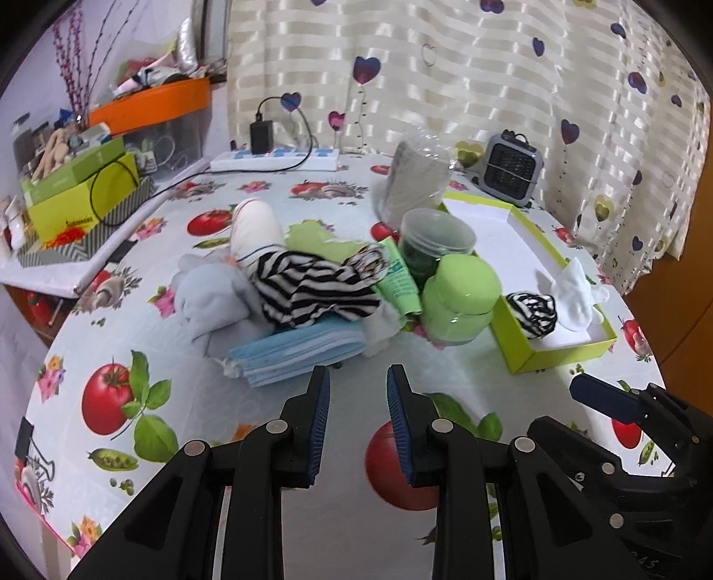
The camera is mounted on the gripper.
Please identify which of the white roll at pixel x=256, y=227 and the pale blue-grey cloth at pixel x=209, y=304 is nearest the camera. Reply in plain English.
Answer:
Of the pale blue-grey cloth at pixel x=209, y=304 and the white roll at pixel x=256, y=227, the one nearer the lens is the pale blue-grey cloth.
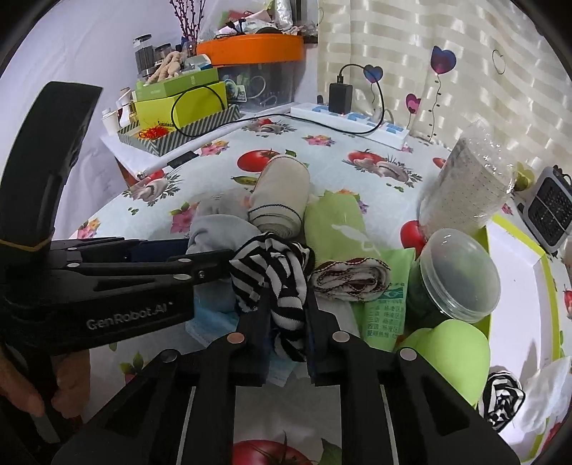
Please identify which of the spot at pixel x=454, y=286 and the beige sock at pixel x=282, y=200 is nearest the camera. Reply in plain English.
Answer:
Of the beige sock at pixel x=282, y=200 and the spot at pixel x=454, y=286, the one nearer the lens is the spot at pixel x=454, y=286.
